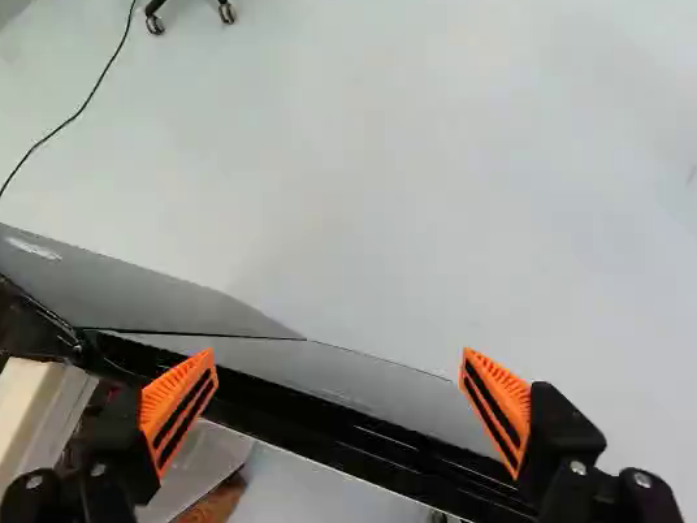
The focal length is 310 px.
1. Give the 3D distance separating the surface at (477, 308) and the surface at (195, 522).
Straight line: 101.6 cm.
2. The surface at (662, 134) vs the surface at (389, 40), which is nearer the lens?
That's the surface at (662, 134).
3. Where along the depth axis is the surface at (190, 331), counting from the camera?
41.2 cm from the camera.
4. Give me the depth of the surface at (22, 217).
The depth is 137.1 cm.
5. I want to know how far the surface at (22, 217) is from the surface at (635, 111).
roughly 249.2 cm
